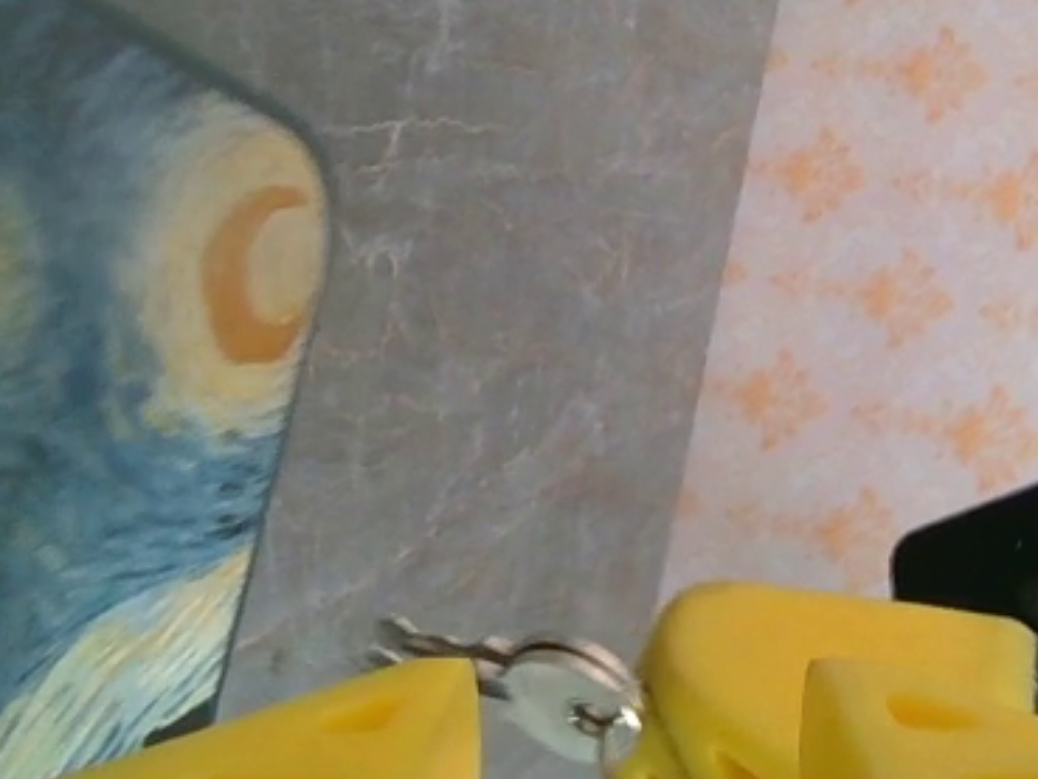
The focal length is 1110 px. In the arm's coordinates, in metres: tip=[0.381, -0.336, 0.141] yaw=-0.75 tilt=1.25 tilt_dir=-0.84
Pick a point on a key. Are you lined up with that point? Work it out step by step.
Key: pixel (558, 693)
Where the gripper would land if it went straight down: (146, 578)
Gap right in the image ≈ 0.007 m
Gap up in the image ≈ -0.009 m
Image right, in the arm's axes = (cos(yaw), sin(yaw)) = (cos(-0.75), sin(-0.75)) = (0.732, -0.682)
Image up, in the arm's axes = (-sin(yaw), cos(yaw)) = (0.682, 0.732)
Move = gap right × image right + gap up × image up = 0.007 × (0.732, -0.682) + (-0.009) × (0.682, 0.732) = (-0.001, -0.011) m
New position = tip + move = (0.381, -0.336) + (-0.001, -0.011) = (0.380, -0.347) m
Distance to move = √((-0.001)² + (-0.011)²) = 0.011 m
Lined up (within 0.02 m)? 0.011 < 0.02, so yes
